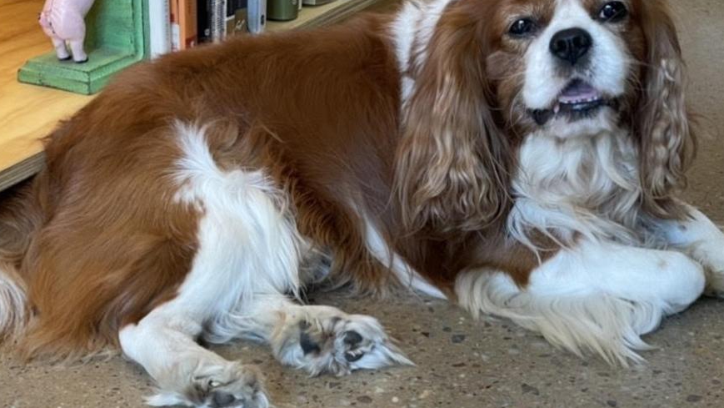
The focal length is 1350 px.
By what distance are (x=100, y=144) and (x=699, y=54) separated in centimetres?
180

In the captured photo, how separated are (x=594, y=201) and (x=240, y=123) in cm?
58

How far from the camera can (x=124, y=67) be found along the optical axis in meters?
2.48

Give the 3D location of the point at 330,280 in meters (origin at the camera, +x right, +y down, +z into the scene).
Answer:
(-0.05, 0.13, 2.25)

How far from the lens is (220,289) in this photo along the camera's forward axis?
6.65 ft

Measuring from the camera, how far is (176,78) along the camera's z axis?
214cm

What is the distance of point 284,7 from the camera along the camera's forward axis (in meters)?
2.83

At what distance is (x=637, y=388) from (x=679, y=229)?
378 mm

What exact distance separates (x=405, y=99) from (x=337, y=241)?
9.9 inches

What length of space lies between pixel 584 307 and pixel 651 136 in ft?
0.95

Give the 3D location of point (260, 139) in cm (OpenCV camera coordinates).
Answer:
(-16, -10, 212)

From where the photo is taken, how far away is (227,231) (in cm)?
203

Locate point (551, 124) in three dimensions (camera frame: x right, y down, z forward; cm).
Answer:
(28, -12, 202)

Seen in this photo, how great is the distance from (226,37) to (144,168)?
1.39ft

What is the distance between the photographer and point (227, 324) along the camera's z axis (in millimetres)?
2070

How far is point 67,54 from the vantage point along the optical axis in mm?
2479

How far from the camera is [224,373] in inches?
72.5

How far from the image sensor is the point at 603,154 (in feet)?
6.95
